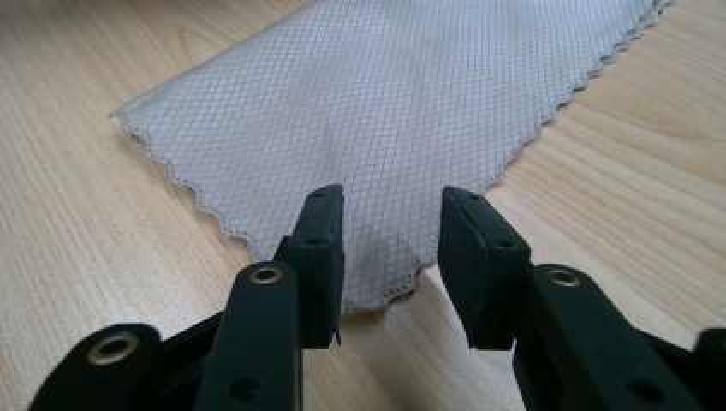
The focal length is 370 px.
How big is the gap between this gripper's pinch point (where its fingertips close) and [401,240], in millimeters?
12

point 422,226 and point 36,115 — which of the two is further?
point 36,115

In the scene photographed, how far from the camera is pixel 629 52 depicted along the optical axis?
0.577 ft

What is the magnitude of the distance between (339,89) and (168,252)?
93 millimetres

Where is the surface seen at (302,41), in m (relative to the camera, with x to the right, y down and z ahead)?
(-0.027, -0.074, 0.169)

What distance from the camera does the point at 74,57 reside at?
0.172m

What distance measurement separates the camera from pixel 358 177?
0.136 m

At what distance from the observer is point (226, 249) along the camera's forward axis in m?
0.122

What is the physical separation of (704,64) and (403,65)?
0.140 meters

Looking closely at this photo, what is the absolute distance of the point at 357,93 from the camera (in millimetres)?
158

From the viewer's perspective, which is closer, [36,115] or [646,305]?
[646,305]

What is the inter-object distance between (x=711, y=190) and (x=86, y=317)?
0.214 metres

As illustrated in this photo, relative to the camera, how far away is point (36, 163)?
0.459ft

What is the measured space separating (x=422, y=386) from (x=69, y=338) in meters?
0.101

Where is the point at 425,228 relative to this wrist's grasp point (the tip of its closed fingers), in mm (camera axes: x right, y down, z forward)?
(12, 1, 13)

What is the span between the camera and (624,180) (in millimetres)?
136

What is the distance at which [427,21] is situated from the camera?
7.18 inches

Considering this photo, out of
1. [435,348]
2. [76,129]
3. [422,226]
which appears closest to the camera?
[435,348]

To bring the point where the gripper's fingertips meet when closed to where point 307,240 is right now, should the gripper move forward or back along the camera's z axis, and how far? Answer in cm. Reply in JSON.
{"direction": "back", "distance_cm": 3.8}

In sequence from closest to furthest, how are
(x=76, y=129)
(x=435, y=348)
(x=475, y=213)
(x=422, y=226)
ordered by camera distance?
1. (x=475, y=213)
2. (x=435, y=348)
3. (x=422, y=226)
4. (x=76, y=129)

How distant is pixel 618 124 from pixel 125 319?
0.192 metres

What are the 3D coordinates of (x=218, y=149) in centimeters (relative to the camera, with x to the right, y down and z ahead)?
(-5.5, -2.1, 14.2)

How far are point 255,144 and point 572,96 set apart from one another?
0.135m

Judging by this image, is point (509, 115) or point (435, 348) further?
point (509, 115)

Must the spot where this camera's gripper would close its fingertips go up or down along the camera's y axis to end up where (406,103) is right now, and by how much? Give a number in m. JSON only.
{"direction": "up", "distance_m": 0.049}

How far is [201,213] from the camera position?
5.07 inches

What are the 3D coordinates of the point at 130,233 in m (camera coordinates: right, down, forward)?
(-0.078, 0.010, 0.124)
